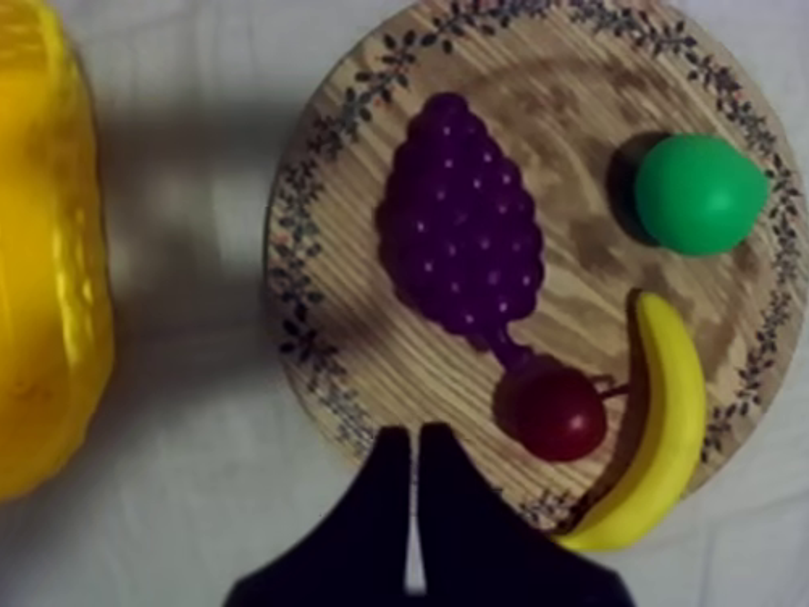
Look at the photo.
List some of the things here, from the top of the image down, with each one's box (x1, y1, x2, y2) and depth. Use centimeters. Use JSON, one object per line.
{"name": "purple toy grapes", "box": [378, 94, 544, 368], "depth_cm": 28.0}
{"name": "green toy lime", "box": [635, 134, 769, 255], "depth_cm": 27.6}
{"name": "yellow toy banana", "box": [557, 292, 706, 552], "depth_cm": 31.1}
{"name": "red toy cherry", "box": [512, 368, 607, 462], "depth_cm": 30.1}

